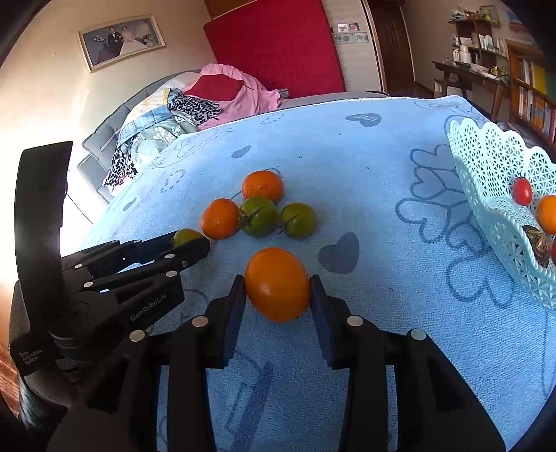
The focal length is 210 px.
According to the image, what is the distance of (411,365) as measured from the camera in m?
0.05

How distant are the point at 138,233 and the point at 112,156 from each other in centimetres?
165.3

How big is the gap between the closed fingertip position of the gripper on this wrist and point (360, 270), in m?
0.06

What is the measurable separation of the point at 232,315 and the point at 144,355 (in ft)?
0.14

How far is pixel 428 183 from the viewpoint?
0.554ft

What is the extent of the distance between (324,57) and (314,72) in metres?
0.27

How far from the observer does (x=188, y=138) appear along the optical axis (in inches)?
20.70

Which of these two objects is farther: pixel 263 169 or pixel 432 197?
pixel 263 169

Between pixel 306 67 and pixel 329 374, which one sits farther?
pixel 306 67

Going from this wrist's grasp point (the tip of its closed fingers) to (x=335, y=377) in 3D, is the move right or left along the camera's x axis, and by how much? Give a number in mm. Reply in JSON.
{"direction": "right", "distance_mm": 32}

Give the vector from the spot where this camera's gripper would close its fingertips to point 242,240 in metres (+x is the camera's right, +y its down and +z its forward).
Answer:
(-0.032, -0.025, 0.063)

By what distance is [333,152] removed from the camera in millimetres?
254

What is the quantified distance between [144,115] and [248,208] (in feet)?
4.21

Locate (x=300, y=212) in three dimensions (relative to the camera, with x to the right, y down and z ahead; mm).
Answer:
(19, -12, 162)

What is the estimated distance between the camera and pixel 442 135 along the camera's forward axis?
8.31 inches

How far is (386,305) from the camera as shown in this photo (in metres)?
0.11

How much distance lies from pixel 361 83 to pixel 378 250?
10.999 ft

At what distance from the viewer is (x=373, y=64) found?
2195mm

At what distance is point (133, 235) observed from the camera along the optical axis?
25.7 centimetres

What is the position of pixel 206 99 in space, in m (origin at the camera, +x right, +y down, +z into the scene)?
(-0.551, -1.019, 1.413)

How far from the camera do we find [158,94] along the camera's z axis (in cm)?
121.1

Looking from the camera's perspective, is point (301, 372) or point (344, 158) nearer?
point (301, 372)

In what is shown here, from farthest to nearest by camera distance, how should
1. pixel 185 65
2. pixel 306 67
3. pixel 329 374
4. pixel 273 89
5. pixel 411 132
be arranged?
pixel 273 89
pixel 306 67
pixel 185 65
pixel 411 132
pixel 329 374

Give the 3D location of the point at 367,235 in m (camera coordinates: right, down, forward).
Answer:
(0.072, 0.006, 0.156)

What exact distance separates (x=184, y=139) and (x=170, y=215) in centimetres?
38.9

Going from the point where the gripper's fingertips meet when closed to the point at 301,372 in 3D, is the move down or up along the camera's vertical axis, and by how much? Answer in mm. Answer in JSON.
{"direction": "down", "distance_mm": 47}

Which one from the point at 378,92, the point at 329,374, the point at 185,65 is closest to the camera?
the point at 329,374
